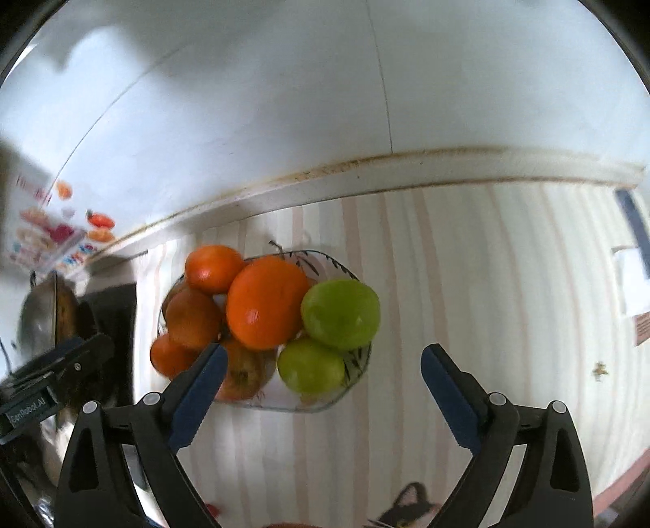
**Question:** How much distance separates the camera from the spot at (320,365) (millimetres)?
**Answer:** Around 185 millimetres

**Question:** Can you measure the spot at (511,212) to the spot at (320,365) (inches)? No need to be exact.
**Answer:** Around 11 inches

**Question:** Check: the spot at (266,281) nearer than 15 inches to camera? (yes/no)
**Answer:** Yes

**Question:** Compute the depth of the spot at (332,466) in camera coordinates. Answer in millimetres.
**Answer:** Around 206 millimetres

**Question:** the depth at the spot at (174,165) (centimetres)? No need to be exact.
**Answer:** Around 22 centimetres

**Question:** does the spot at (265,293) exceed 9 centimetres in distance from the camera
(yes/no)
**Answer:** Yes

